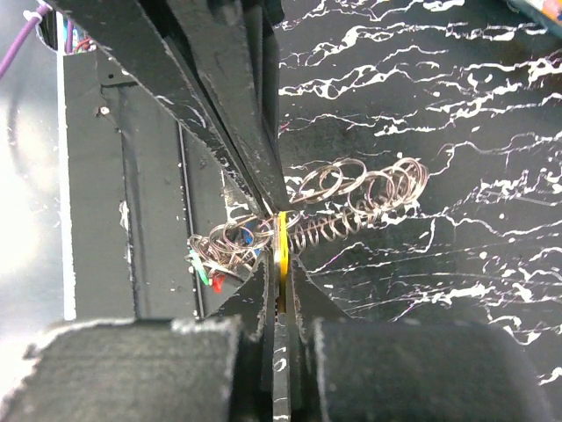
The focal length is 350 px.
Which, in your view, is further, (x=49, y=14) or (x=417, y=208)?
(x=49, y=14)

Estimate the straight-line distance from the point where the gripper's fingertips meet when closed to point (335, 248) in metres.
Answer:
0.215

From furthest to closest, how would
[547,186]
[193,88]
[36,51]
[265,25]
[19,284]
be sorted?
1. [36,51]
2. [547,186]
3. [19,284]
4. [265,25]
5. [193,88]

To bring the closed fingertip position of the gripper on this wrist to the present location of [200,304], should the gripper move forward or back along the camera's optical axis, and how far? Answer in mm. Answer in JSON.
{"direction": "forward", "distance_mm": 195}

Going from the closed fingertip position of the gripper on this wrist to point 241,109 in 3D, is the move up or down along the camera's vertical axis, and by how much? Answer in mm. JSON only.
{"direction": "up", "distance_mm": 53}

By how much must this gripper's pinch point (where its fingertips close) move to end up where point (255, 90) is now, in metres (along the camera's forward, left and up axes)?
(-0.039, 0.008, 0.059)

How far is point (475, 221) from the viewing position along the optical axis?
36.4cm

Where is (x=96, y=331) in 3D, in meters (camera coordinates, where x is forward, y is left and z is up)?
(0.034, 0.019, -0.012)

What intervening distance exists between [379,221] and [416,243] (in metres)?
0.044

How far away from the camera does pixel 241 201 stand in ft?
1.202

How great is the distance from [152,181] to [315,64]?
0.230 metres

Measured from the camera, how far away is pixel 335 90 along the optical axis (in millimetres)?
395

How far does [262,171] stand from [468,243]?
312 millimetres

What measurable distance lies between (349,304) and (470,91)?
28.3 centimetres

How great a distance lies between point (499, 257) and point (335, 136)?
0.214 m

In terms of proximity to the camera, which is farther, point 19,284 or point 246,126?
point 19,284

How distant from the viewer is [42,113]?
38.5 centimetres

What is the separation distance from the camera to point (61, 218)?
0.359 meters

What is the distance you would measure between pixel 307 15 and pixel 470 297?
37.1 centimetres

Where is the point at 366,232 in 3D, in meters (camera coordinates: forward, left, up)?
(0.360, -0.086, -0.019)

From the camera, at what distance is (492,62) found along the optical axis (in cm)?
40.6

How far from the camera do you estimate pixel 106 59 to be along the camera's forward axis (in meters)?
0.391

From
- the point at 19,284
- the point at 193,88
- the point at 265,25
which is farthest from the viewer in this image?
the point at 19,284

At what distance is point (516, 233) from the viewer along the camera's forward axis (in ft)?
1.188

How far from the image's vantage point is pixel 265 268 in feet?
0.394

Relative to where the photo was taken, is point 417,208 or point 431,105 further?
point 431,105

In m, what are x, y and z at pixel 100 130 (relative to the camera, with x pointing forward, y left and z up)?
(0.376, 0.203, 0.093)
